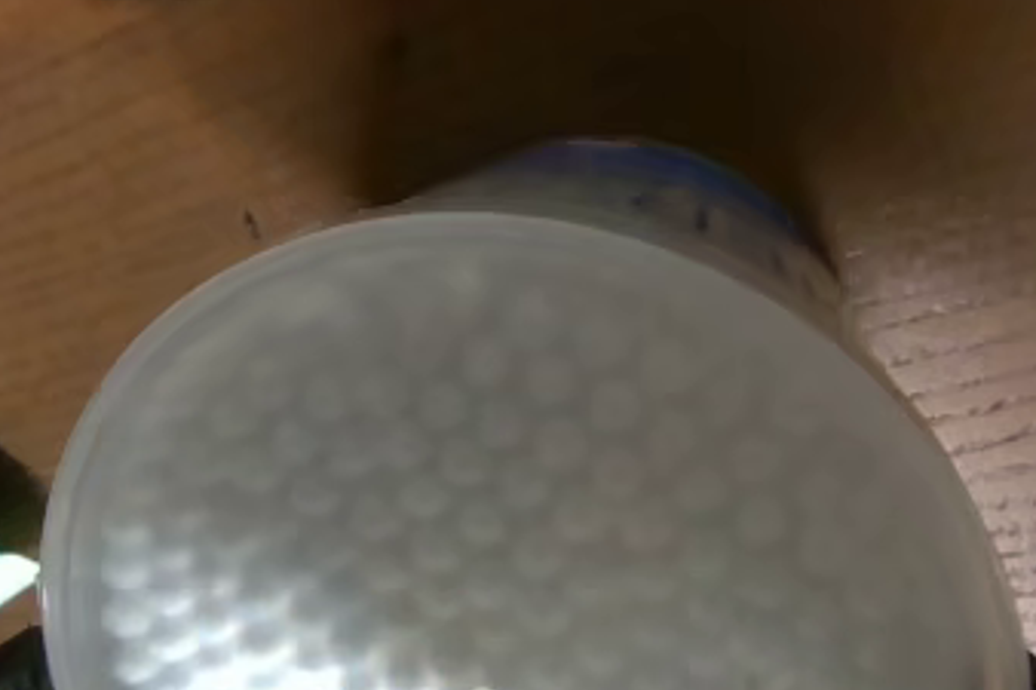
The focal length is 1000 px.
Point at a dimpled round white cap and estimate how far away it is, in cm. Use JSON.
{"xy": [531, 627], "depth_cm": 7.7}
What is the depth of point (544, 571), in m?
0.077
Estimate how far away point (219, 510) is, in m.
0.080
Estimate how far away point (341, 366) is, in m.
0.077
